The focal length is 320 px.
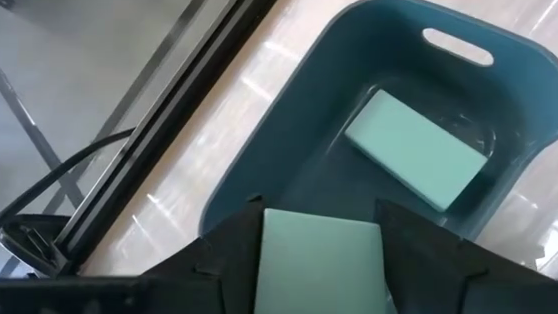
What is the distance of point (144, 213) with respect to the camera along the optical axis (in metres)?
0.248

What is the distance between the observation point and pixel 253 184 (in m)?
0.167

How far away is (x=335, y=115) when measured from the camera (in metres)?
0.181

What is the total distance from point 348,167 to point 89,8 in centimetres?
211.7

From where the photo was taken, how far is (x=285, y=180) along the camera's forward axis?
18.4 cm

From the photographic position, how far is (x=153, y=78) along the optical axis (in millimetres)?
1489

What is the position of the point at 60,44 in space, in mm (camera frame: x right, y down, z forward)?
(-1222, -630, 1840)

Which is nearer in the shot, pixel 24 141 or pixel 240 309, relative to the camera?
pixel 240 309

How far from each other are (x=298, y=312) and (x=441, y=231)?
0.132 ft

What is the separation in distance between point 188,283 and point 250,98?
0.627ft

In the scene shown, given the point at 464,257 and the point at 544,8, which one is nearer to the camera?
the point at 464,257

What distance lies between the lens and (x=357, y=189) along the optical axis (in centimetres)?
18.3

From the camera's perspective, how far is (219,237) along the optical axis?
7.6cm

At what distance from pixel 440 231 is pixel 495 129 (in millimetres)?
110

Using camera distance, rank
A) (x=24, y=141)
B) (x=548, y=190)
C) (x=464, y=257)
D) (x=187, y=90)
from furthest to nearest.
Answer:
(x=24, y=141)
(x=187, y=90)
(x=548, y=190)
(x=464, y=257)

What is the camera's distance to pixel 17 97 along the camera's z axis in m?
1.886

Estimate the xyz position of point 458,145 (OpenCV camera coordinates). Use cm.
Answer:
(8.1, -0.5, 14.2)

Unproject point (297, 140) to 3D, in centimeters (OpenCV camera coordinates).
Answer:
(1.0, -0.9, 17.2)

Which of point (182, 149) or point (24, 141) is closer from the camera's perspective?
point (182, 149)

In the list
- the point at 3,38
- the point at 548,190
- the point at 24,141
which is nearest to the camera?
the point at 548,190

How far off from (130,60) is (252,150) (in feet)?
5.429

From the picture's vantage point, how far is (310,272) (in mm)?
83
